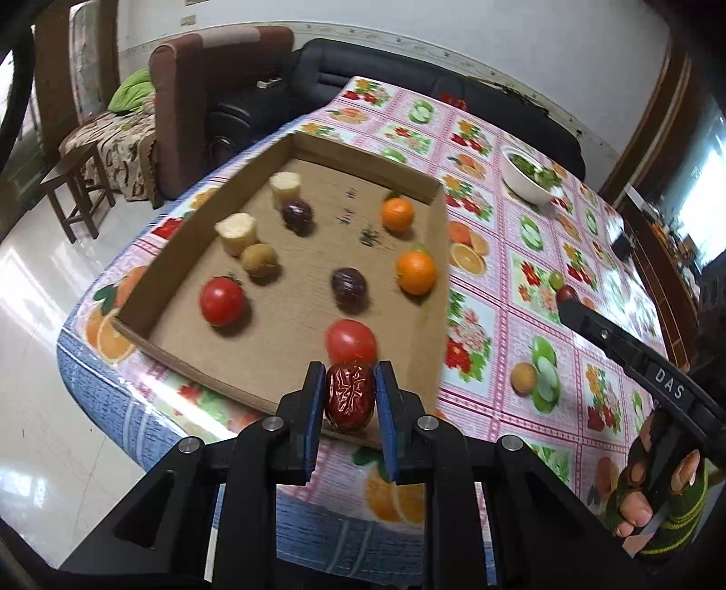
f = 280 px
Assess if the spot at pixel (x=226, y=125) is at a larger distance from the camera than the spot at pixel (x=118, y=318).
yes
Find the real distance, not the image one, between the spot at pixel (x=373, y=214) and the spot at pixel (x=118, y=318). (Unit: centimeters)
Around 25.5 cm.
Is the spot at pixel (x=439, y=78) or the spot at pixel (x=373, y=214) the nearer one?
The spot at pixel (x=373, y=214) sits closer.
